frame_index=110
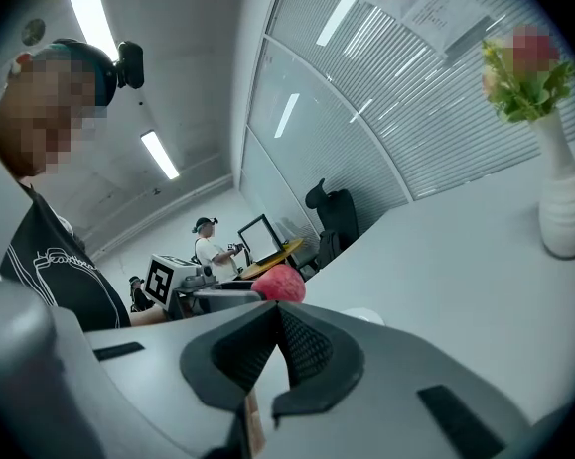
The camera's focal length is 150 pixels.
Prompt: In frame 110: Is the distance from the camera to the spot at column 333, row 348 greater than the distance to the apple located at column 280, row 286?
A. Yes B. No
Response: B

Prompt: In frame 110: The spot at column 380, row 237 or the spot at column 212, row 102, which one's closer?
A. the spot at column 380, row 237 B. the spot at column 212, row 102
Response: A

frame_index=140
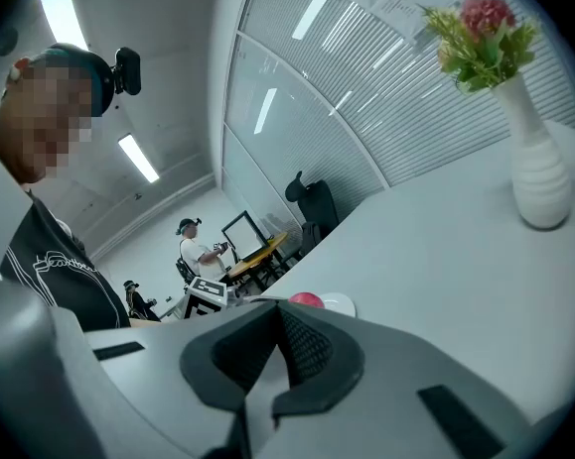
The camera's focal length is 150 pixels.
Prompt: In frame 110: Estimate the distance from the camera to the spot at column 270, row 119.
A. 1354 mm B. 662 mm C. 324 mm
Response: A

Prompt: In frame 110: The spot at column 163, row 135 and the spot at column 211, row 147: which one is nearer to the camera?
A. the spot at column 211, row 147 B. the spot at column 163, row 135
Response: B

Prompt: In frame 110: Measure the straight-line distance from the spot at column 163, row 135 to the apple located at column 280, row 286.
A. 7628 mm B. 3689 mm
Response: B

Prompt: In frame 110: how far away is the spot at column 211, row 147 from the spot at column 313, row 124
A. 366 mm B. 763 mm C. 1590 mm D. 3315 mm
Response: D

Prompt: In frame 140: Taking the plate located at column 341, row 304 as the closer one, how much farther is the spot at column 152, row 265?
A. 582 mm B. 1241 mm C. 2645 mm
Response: C

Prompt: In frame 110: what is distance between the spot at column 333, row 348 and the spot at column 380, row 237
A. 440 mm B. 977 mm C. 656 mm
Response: C

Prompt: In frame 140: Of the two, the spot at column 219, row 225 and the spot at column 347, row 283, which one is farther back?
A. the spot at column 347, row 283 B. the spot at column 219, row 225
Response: B

